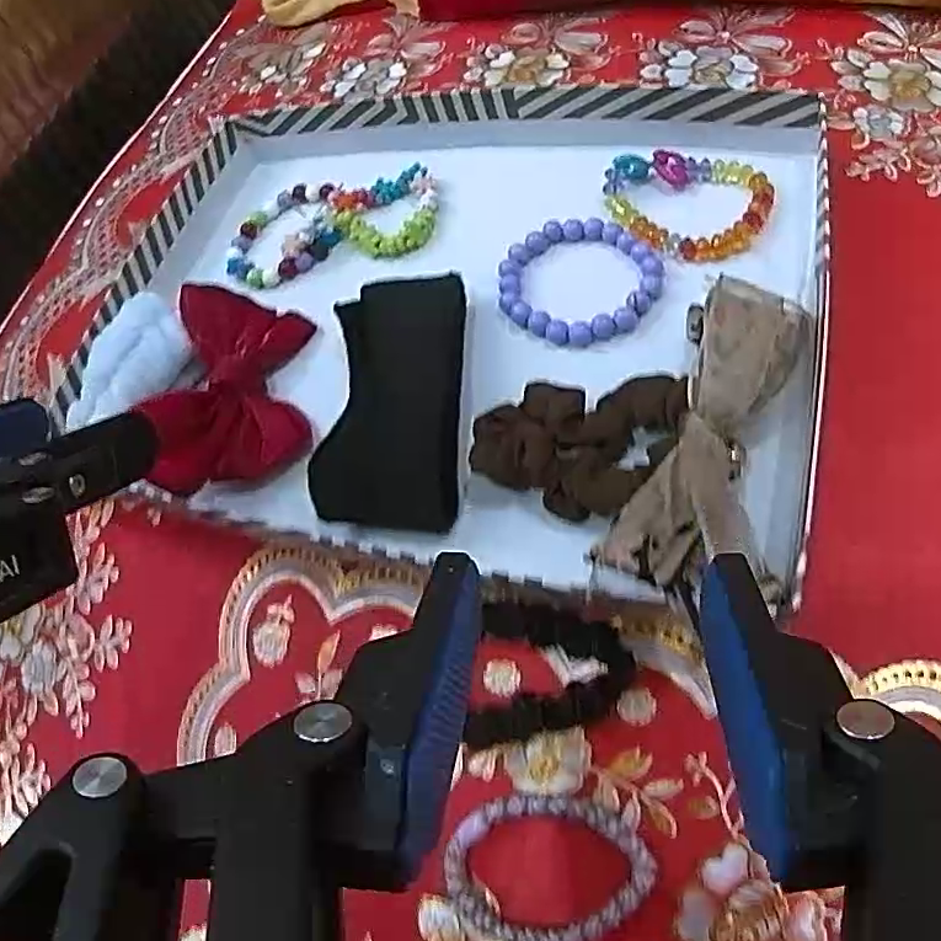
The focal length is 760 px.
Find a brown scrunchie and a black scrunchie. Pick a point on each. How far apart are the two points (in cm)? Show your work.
Brown scrunchie: at (554, 447), depth ≈ 25.1 cm
Black scrunchie: at (587, 702), depth ≈ 22.1 cm
Difference across the image ≈ 7.9 cm
Depth difference = 25.1 − 22.1 = 3.0 cm
Straight-line distance = √(difference across the image² + depth difference²) = √(7.9² + 3.0²) = 8.5 cm
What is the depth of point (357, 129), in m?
0.38
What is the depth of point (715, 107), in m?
0.33
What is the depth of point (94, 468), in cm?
15.4
